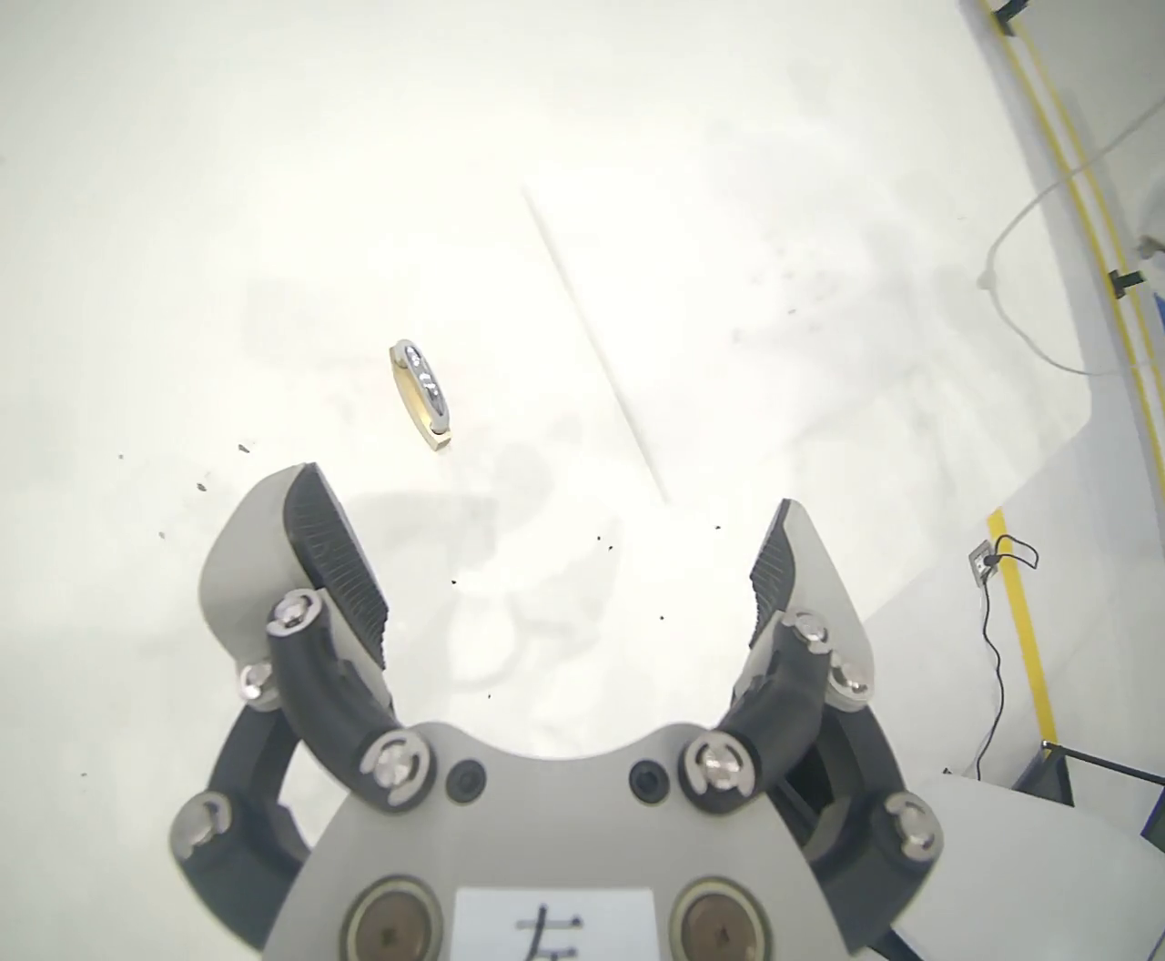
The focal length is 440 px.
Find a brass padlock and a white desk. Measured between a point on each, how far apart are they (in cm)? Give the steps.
Brass padlock: pixel (421, 392), depth ≈ 19.5 cm
White desk: pixel (730, 182), depth ≈ 27.8 cm
Offset across the image ≈ 23.3 cm
Depth offset = 27.8 - 19.5 = 8.3 cm
Total distance = √(offset across the image² + depth offset²) = √(23.3² + 8.3²) = 24.7 cm
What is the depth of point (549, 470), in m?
0.24
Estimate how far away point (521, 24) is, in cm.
23.3
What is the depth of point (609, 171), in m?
0.25
